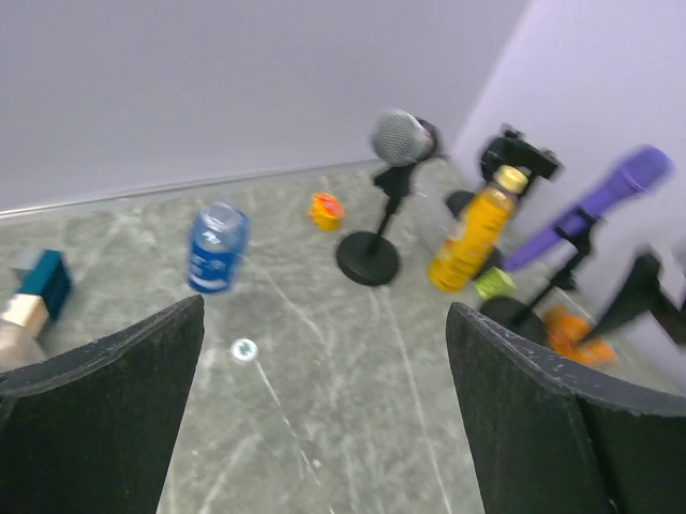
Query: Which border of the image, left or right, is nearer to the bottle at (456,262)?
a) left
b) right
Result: b
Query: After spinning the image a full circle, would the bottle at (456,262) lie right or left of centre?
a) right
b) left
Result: a
